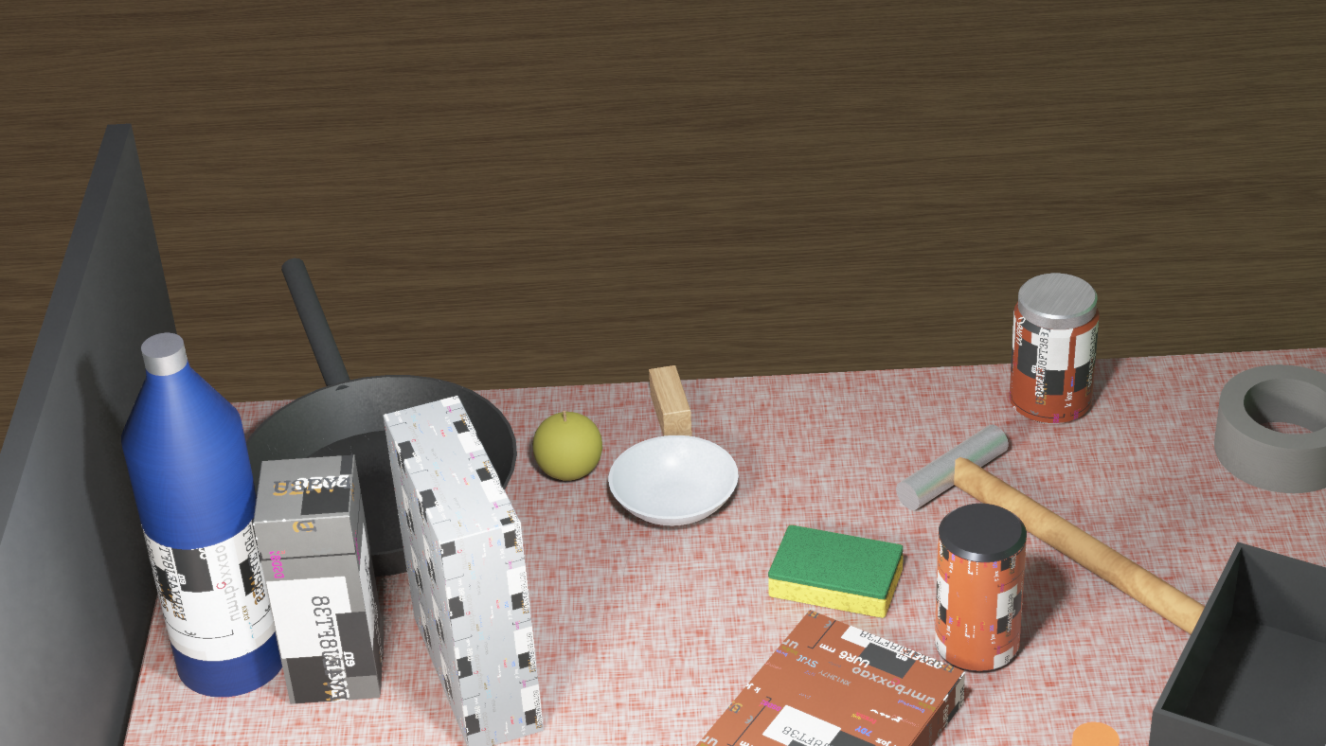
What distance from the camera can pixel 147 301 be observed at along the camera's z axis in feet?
6.399

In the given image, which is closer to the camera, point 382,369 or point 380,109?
point 382,369

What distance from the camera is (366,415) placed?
2.040m

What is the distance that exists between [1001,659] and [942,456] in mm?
233

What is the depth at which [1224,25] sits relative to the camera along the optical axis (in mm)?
4104

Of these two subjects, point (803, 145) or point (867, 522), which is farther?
point (803, 145)

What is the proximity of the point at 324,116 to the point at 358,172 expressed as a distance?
202 millimetres

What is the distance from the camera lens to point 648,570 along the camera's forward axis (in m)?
1.887

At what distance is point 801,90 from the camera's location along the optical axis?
399.2 centimetres

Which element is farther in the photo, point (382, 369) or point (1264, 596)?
point (382, 369)

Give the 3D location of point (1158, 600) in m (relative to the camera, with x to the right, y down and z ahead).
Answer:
(0.389, 0.179, 1.802)

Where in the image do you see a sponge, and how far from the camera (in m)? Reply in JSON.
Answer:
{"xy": [835, 571], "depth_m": 1.836}

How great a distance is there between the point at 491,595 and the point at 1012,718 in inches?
16.16

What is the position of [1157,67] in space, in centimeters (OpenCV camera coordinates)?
(86.2, -53.2, 399.7)

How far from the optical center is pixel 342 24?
4.259 metres

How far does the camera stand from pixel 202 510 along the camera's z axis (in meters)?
1.679

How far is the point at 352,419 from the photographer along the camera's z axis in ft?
6.686

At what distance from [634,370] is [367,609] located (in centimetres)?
165.3
